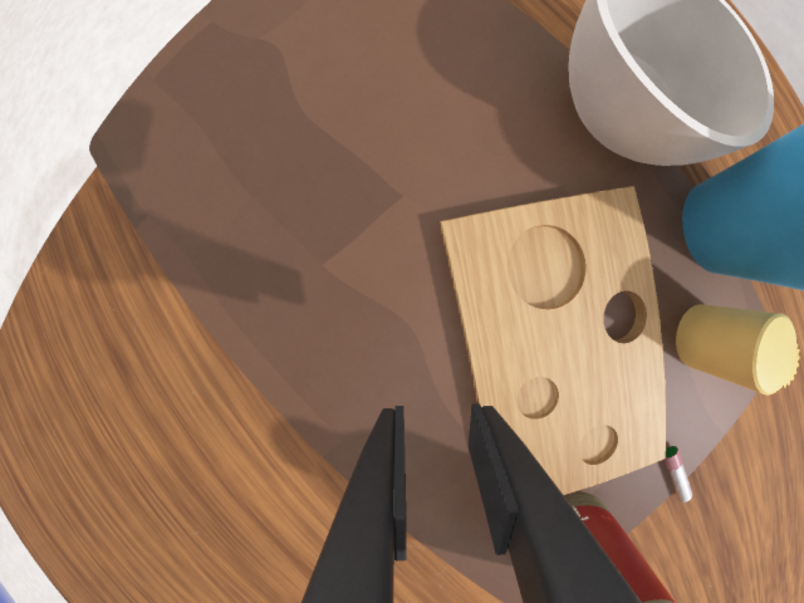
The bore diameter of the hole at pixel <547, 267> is 1.5 inches.
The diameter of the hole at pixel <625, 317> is 1.0 inches.
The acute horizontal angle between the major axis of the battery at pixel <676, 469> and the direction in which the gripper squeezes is 57 deg.
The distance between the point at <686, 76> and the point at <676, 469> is 8.9 inches.
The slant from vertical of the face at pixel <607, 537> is 0 deg.
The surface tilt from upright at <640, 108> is 1 deg.
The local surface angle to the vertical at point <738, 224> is 6 deg.
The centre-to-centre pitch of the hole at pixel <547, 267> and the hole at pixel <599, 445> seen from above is 3.8 inches.
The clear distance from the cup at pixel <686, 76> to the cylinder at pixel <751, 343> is 2.8 inches.
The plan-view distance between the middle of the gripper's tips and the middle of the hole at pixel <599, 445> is 3.8 inches.
